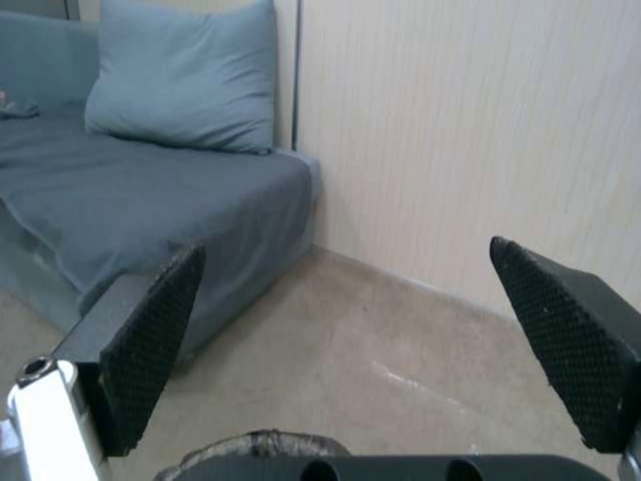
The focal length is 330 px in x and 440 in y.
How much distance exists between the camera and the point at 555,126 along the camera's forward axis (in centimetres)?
91.8

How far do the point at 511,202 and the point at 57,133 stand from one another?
151.5 cm

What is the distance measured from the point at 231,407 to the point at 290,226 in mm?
475

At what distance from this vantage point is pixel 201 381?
786 mm

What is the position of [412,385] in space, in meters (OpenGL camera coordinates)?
(0.231, -0.280, -0.837)

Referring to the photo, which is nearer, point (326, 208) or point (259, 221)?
point (259, 221)

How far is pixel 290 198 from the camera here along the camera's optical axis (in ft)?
3.48

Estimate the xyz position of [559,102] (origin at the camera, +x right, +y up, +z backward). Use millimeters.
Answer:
(653, 287, -899)

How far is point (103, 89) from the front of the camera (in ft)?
3.87

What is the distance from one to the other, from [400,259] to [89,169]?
3.339 feet

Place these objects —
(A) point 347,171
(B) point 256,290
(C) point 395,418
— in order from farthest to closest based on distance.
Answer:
(A) point 347,171 → (B) point 256,290 → (C) point 395,418

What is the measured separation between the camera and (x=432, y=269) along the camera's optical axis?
119.7 centimetres

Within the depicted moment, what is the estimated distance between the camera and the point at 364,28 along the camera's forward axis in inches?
42.94

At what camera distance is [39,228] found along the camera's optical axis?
0.65 meters

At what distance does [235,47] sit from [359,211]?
2.136 ft

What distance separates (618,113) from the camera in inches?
33.45

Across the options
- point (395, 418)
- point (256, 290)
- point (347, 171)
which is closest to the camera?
point (395, 418)

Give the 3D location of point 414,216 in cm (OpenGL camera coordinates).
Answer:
(33.1, 6.4, -117.6)

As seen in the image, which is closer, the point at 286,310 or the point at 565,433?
the point at 565,433

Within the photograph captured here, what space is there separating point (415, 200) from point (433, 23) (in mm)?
423

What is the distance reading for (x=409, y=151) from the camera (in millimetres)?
1125

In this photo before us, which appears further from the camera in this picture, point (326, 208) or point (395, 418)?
point (326, 208)

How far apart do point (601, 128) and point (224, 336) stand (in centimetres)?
111.1
